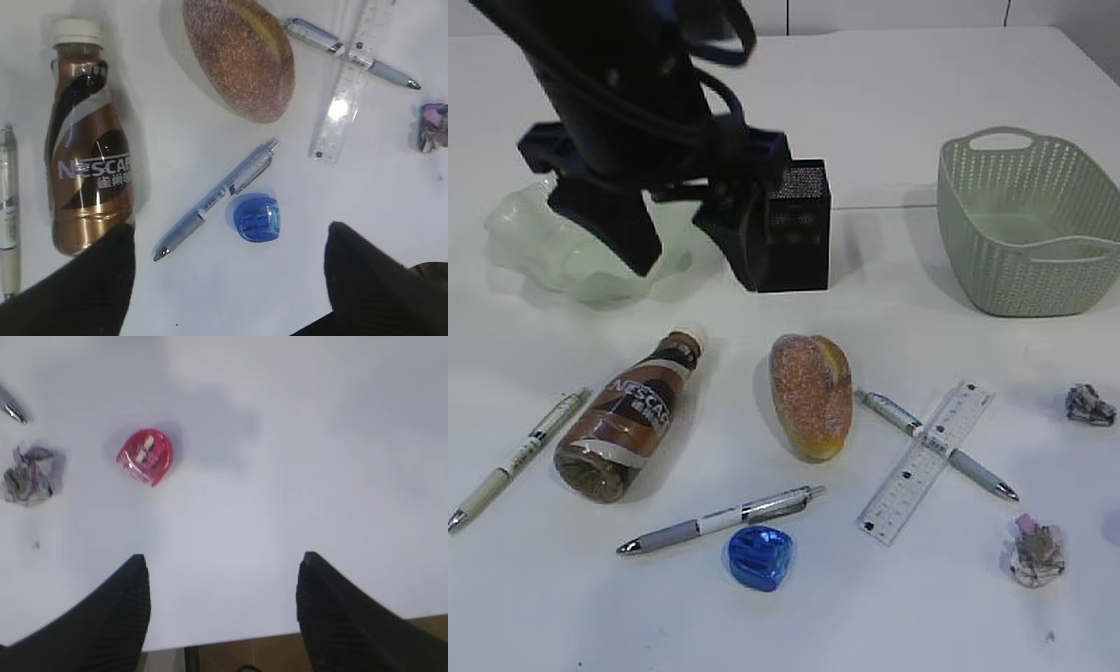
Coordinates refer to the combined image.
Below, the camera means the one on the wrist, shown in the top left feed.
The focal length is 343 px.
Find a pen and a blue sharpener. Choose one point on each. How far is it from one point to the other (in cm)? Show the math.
Pen: pixel (217, 199), depth ≈ 29.1 cm
Blue sharpener: pixel (255, 217), depth ≈ 29.2 cm
Difference across the image ≈ 3.6 cm
Depth difference = 29.2 - 29.1 = 0.1 cm
Straight-line distance = √(difference across the image² + depth difference²) = √(3.6² + 0.1²) = 3.6 cm
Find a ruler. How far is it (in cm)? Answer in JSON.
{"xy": [350, 84], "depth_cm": 30.2}
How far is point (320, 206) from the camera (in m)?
0.318
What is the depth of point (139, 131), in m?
0.283
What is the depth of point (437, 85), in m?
0.317
